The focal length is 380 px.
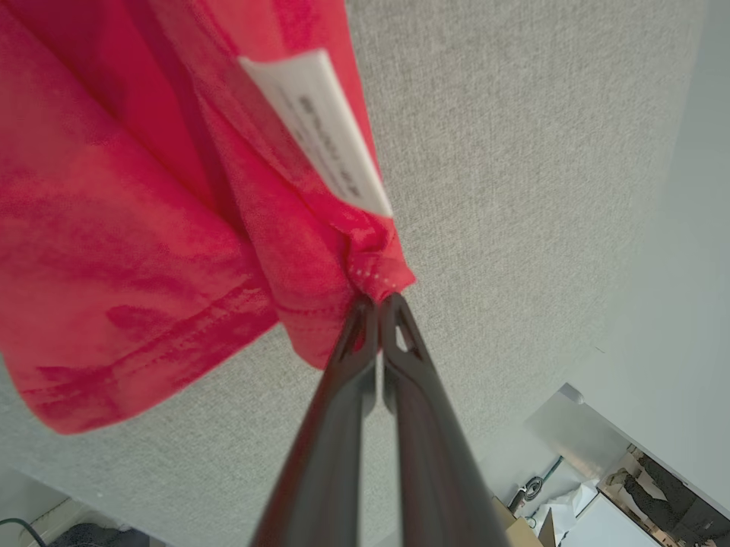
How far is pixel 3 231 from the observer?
8.6 centimetres

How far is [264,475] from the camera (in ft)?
0.69

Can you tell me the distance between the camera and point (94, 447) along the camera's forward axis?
152 millimetres

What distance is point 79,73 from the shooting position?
8.4 cm

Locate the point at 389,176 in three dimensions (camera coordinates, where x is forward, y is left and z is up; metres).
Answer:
(0.143, -0.009, 0.037)

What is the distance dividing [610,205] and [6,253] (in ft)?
1.04

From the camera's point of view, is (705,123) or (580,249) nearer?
(580,249)

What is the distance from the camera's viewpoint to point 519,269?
231 millimetres

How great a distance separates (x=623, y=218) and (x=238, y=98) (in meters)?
0.30

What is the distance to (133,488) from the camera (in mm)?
176

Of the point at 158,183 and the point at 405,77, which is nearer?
the point at 158,183

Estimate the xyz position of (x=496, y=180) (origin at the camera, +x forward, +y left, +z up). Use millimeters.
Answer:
(177, -62, 44)

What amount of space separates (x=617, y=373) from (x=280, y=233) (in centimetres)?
101.9

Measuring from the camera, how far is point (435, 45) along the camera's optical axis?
0.13 m

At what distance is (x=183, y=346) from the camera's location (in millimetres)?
124

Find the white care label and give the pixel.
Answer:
(319,128)

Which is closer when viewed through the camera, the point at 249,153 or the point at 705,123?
the point at 249,153

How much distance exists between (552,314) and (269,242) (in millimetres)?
259
